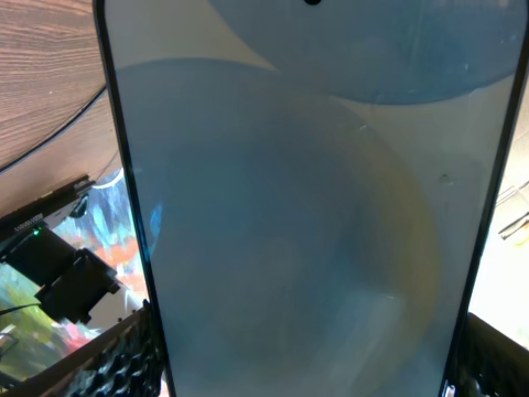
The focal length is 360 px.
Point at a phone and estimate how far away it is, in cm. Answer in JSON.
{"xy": [315, 114], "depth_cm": 6.8}
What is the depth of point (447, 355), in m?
0.086
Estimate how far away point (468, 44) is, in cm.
6.3
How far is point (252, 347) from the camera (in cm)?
8.8
